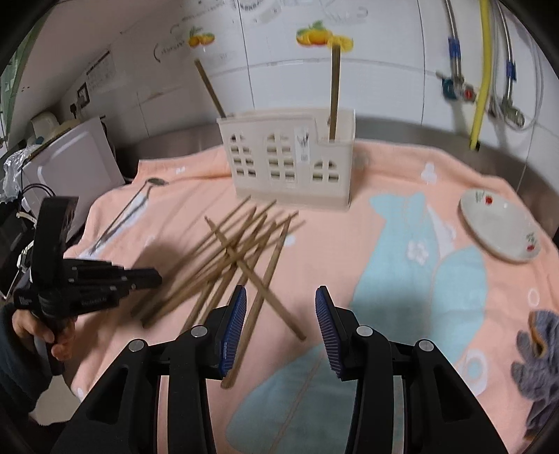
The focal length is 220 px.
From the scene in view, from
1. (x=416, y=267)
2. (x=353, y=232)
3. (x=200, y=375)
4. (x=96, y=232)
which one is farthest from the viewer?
(x=96, y=232)

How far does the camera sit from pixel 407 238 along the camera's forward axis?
0.835 feet

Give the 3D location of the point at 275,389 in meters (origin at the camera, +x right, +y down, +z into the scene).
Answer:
(-0.002, 0.127, 0.148)

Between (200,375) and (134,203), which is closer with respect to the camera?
(200,375)

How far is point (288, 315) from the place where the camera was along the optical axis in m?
0.200

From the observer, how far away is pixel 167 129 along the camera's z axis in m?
0.449

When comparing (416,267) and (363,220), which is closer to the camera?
(416,267)

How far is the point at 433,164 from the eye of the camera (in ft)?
1.017

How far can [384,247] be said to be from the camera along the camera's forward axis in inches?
9.84

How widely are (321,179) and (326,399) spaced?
261 millimetres

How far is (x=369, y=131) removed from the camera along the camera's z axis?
0.325m

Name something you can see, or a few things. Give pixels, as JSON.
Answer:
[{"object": "grey cloth", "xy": [538, 353]}, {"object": "appliance", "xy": [70, 157]}]

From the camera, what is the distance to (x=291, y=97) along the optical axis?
34.4 cm

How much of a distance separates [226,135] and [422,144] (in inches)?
13.48

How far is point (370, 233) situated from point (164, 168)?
508 millimetres

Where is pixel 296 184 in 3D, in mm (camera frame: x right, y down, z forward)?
(25, -77, 303)

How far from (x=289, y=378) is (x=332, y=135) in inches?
10.52

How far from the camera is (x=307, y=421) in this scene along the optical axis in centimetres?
12.3
